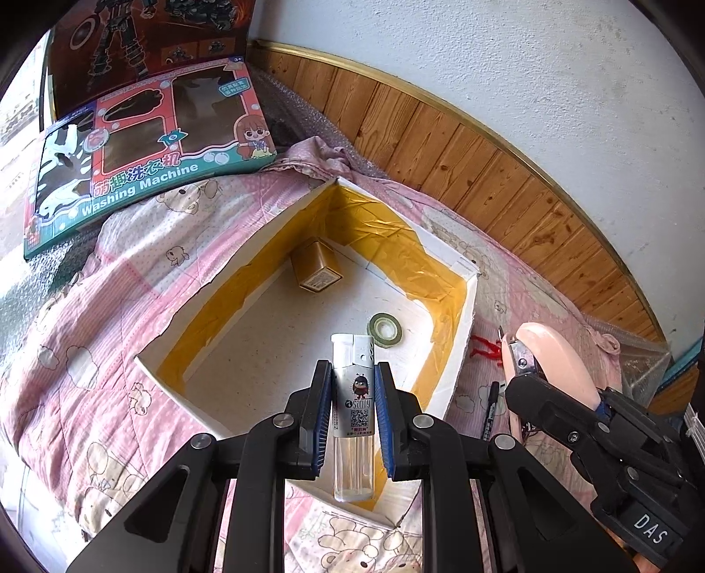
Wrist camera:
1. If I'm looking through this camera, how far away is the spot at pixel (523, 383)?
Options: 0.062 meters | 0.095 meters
0.095 meters
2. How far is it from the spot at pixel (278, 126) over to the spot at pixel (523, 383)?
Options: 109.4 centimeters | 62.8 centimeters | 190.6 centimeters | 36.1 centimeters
62.8 centimeters
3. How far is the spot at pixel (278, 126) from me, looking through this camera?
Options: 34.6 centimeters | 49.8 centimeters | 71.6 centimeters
49.8 centimeters
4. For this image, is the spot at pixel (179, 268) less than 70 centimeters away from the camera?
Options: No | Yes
Yes
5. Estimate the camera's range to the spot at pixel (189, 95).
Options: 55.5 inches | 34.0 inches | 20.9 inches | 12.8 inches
12.8 inches
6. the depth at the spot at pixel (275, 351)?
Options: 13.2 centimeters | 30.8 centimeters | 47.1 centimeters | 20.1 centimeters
30.8 centimeters
